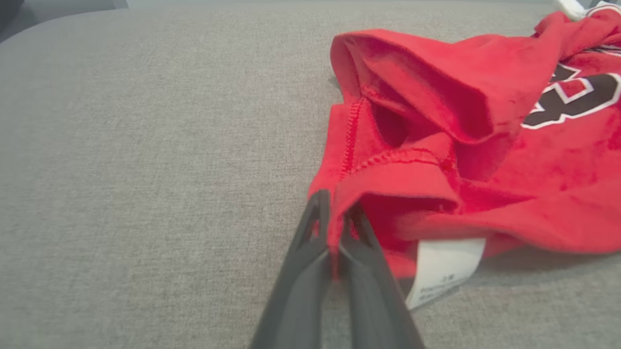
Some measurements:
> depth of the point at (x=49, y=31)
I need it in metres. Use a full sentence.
In this image, the depth of the point at (x=49, y=31) is roughly 0.309 meters.
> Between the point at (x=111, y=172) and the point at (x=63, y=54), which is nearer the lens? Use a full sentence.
Out of the point at (x=63, y=54) and the point at (x=111, y=172), closest to the camera is the point at (x=111, y=172).
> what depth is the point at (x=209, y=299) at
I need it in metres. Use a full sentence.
The estimated depth of the point at (x=209, y=299) from the camera is 0.131 meters.
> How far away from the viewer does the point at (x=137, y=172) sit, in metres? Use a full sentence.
The depth of the point at (x=137, y=172) is 0.175 meters.
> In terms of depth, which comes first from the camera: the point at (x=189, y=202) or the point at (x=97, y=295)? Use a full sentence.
Of the two, the point at (x=189, y=202) and the point at (x=97, y=295), the one nearest the camera is the point at (x=97, y=295).
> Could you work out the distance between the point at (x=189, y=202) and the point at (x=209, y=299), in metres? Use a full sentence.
The point at (x=189, y=202) and the point at (x=209, y=299) sit about 0.050 meters from each other.
